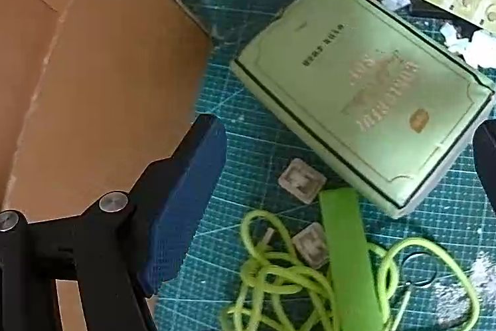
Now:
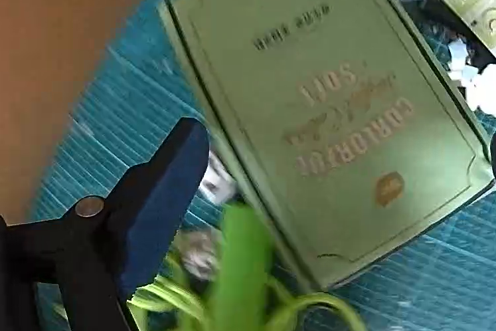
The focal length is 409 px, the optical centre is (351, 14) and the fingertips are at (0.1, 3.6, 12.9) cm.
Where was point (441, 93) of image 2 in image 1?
[433, 52]
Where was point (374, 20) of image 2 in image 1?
[374, 22]
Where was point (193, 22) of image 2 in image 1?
[259, 65]
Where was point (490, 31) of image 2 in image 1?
[465, 8]
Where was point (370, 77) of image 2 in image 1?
[384, 57]
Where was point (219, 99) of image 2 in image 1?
[292, 105]
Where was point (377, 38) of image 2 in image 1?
[380, 32]
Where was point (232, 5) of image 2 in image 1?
[280, 44]
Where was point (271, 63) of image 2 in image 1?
[318, 71]
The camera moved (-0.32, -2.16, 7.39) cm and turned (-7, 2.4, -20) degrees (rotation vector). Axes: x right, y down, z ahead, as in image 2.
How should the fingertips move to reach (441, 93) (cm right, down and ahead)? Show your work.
Same point in image 1: (433, 52)
Lens distortion: small
Without the rotation = (433, 52) rotated by (7, -2.4, 20) degrees = (406, 25)
Shift in y = 25 - 93 = -68 px
Pixels from centre = 25 - 14 = 11 px
Depth = (focal length * move down - pixels from centre * move ahead) / shift = (409 * (-2.16) - 11 * 7.39) / (-68) = (-883.44 - 81.29) / (-68) = -964.73 / (-68) = 14.2 cm
Right of the camera ~ 3.3 cm
Down from the camera ~ 2.8 cm
From the fingertips = (right, down, depth) - fingertips = (3.3, 2.8, 14.2) - (0.1, 3.6, 12.9) = (3.2, -0.8, 1.3) cm
If I closed now, would that point be between the fingertips? maybe
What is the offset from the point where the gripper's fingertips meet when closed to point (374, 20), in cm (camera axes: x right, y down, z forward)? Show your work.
Same point in image 1: (374, 22)
Lens distortion: small
Without the rotation = (374, 22) rotated by (7, -2.4, 20) degrees = (362, -23)
Shift in y = -23 - 20 = -43 px
Pixels from centre = -23 - 14 = -37 px
Depth = (focal length * move down - pixels from centre * move ahead) / shift = (409 * (-2.16) - (-37) * 7.39) / (-43) = (-883.44 - (-273.43)) / (-43) = -610.01 / (-43) = 14.2 cm
Right of the camera = (x - centre x) * depth / focal length = (374 - 351) * 14.2 / 409 = 0.8 cm
Down from the camera = (y - centre y) * depth / focal length = (20 - 14) * 14.2 / 409 = 0.2 cm
From the fingertips = (right, down, depth) - fingertips = (0.8, 0.2, 14.2) - (0.1, 3.6, 12.9) = (0.7, -3.4, 1.3) cm
If I closed now, would that point be between the fingertips? no
